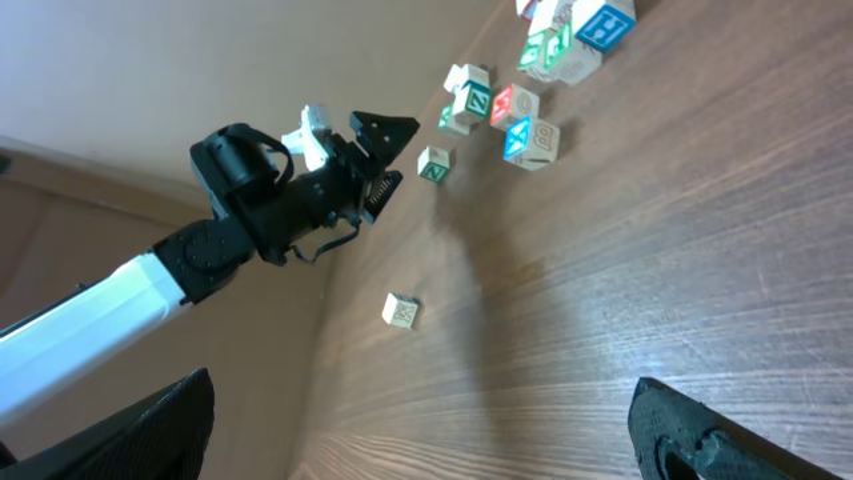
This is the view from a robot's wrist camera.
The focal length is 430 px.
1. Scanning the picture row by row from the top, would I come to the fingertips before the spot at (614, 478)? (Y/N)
Y.
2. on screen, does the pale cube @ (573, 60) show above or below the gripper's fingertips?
Above.
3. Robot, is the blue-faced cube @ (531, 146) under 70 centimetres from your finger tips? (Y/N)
Y.
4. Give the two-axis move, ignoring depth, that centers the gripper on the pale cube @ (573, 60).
11.0 centimetres to the right, 5.9 centimetres up.
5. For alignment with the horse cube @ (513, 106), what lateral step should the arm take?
7.7 centimetres to the right.
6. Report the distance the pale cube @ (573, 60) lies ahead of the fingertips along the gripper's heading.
27.2 centimetres.
